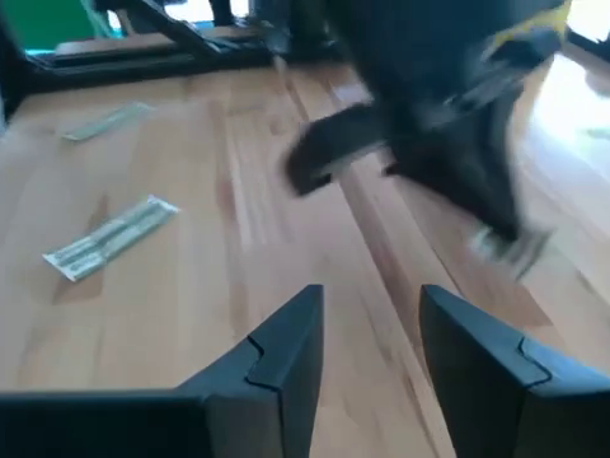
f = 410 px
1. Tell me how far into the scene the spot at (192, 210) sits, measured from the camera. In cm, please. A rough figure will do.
Somewhere near 34 centimeters.
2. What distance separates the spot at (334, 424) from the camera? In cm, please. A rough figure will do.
That's 20 centimeters.
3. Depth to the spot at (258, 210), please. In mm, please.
It's about 332 millimeters away.
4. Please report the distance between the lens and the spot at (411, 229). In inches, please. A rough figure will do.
That's 12 inches.
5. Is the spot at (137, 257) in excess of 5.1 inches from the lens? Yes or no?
Yes
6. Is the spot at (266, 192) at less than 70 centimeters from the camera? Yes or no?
Yes
